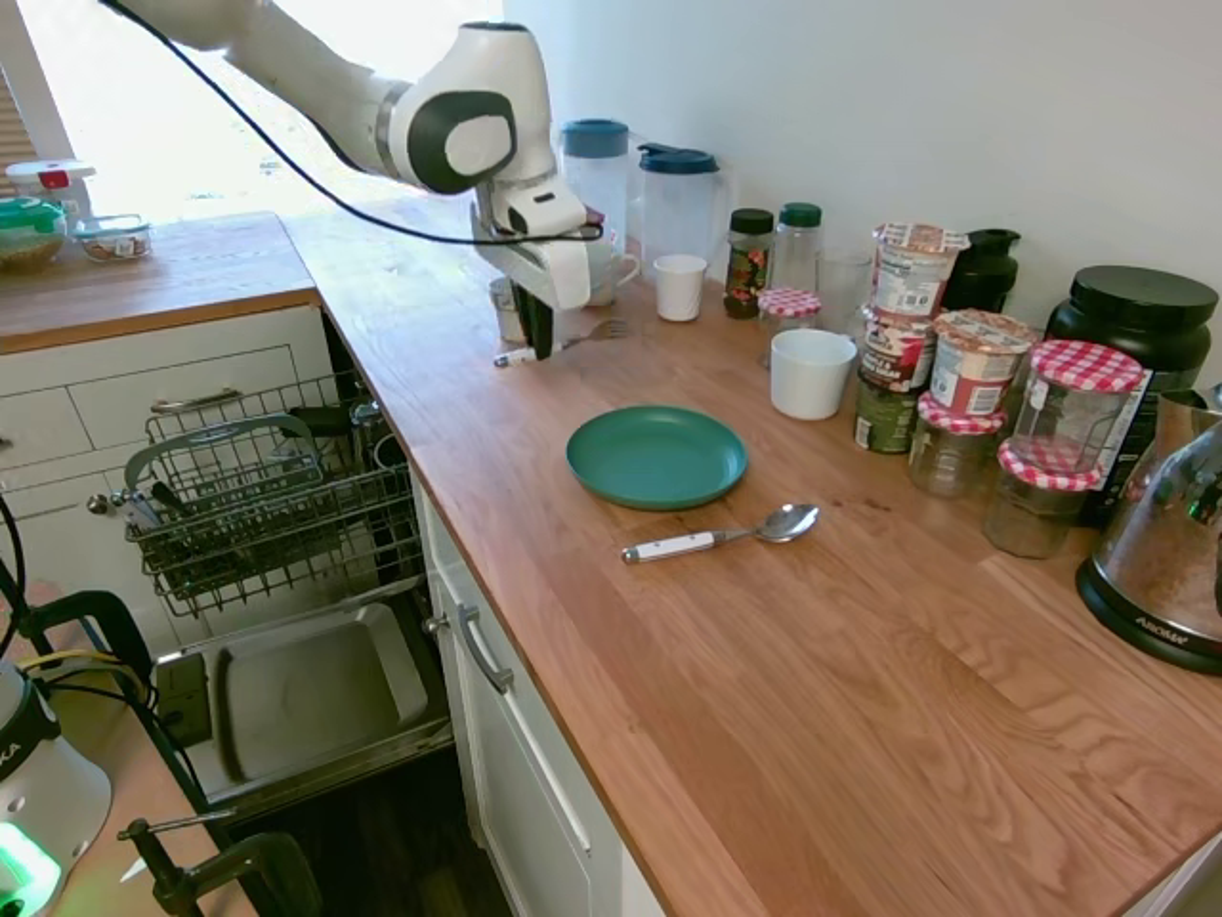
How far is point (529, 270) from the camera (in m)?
0.766
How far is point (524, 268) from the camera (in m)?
0.776
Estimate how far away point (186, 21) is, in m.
0.474
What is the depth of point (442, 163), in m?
0.628
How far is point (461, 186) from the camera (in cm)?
65.4
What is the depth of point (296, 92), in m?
0.636
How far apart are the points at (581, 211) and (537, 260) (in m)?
0.068
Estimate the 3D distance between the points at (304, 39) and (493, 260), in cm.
28.1
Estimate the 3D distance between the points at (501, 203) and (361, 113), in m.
0.142
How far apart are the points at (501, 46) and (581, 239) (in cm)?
17.8
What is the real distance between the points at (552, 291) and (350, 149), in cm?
22.3
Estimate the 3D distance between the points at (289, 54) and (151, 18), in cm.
15.8
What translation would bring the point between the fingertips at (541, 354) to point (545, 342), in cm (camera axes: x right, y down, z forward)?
0.6, -1.0, -2.2
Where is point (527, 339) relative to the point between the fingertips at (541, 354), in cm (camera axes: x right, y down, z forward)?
-1.4, -1.6, -1.4
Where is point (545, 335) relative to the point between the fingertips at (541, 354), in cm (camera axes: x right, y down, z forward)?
0.7, -1.8, -3.0
